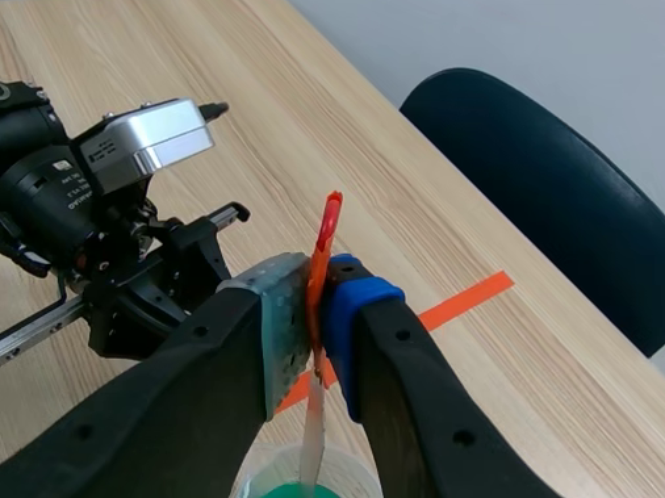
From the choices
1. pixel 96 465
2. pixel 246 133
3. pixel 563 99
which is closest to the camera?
pixel 96 465

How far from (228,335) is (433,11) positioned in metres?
0.912

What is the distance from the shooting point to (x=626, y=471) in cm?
41.1

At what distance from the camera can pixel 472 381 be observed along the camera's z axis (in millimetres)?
445

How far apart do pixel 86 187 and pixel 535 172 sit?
49.7cm

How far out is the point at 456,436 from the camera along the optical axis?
66 mm

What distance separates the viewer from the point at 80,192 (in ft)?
0.863

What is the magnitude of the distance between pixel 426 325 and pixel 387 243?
10.2cm

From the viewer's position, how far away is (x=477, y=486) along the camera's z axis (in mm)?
57

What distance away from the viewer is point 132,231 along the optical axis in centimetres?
27.2

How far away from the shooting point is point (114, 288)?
0.852 ft

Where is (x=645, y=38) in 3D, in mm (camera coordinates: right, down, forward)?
(549, -370, 867)

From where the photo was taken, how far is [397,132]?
25.95 inches

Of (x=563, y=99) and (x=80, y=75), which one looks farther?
(x=563, y=99)

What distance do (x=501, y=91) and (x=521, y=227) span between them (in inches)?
6.85

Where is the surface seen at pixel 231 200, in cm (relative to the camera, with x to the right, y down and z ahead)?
(-10.4, -5.0, 54.4)

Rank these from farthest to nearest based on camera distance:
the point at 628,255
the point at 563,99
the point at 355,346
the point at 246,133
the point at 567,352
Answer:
the point at 563,99 > the point at 246,133 > the point at 628,255 > the point at 567,352 > the point at 355,346

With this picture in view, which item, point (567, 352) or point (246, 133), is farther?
point (246, 133)

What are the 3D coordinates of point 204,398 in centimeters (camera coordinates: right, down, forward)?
(-2.0, 2.4, 8.2)

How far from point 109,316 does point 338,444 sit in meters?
0.211

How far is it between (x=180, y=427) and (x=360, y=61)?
0.955 meters

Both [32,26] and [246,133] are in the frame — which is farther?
[32,26]

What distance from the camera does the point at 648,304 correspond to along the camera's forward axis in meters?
0.506
